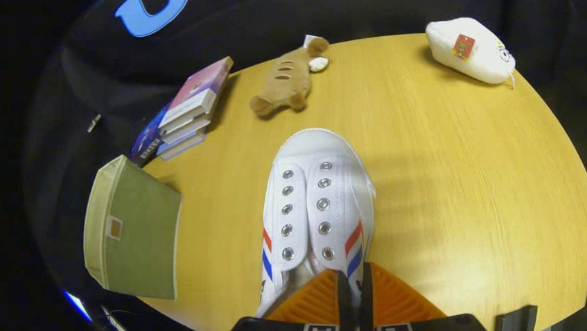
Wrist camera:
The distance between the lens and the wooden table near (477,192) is 0.223 meters.
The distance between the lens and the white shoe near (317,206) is 0.149 meters.
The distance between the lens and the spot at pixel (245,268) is 0.321 meters.
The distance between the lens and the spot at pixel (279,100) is 0.432 meters.
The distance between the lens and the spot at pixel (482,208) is 0.211 meters.
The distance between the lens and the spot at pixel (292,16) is 0.540 meters.
